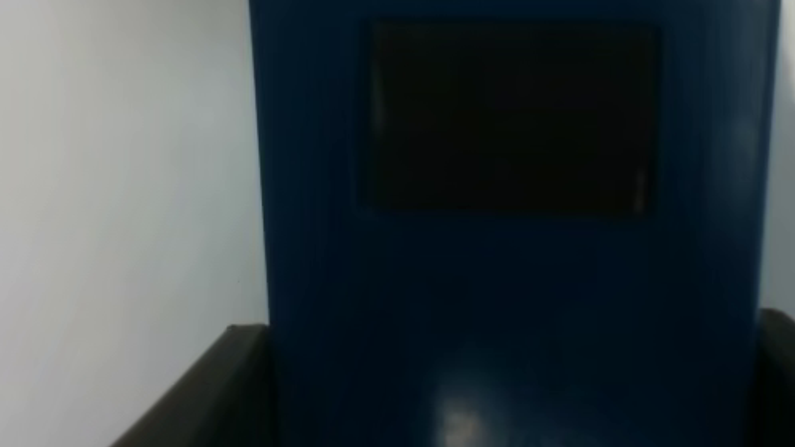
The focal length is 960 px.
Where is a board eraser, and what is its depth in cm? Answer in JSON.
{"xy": [511, 171], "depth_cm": 9.7}
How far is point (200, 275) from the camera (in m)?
0.143
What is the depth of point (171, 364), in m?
0.146
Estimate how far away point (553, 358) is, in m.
0.100
